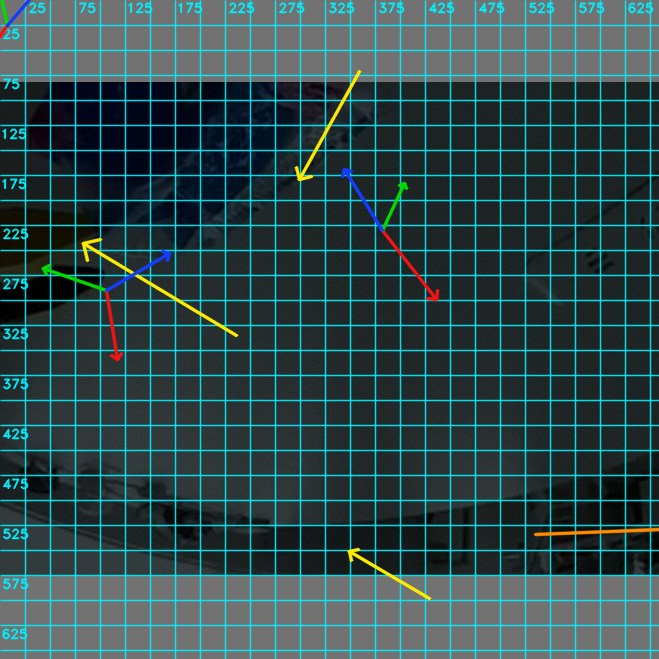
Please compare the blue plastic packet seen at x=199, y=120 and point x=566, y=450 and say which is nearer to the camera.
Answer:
the blue plastic packet seen at x=199, y=120
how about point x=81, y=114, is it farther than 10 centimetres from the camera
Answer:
yep
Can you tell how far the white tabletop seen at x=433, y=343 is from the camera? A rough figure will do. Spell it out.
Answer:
thirty-two centimetres
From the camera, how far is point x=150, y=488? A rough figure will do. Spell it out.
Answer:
ninety-nine centimetres
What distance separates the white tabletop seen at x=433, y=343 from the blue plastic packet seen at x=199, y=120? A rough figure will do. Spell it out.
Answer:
twenty-three centimetres
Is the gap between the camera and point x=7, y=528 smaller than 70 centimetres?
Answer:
nope
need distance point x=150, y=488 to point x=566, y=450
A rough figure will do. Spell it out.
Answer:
eighty-six centimetres
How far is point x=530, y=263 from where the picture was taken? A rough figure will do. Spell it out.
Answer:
twenty-four centimetres
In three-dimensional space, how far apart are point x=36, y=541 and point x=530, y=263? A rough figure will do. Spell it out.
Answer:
two hundred thirteen centimetres
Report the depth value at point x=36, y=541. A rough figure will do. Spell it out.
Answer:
one hundred fifty-nine centimetres
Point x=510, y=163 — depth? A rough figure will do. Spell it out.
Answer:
nineteen centimetres
